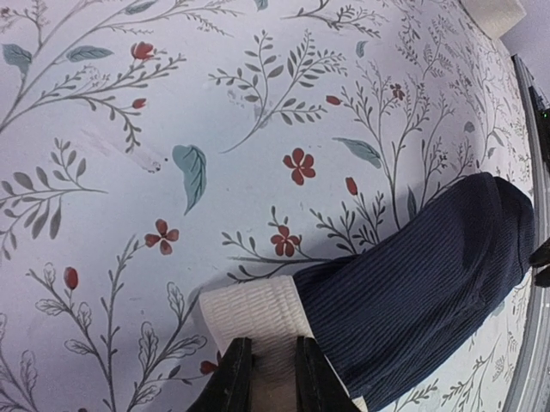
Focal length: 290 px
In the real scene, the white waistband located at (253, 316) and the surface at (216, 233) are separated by 3.5 centimetres, point to point.
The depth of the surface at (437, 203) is 13.9 centimetres.
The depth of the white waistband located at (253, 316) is 9.4 centimetres.
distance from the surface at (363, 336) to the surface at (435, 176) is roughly 12.0 centimetres
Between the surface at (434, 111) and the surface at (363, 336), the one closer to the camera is the surface at (363, 336).
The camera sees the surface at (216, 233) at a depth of 11.1 centimetres.
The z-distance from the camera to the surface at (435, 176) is 17.2 centimetres.
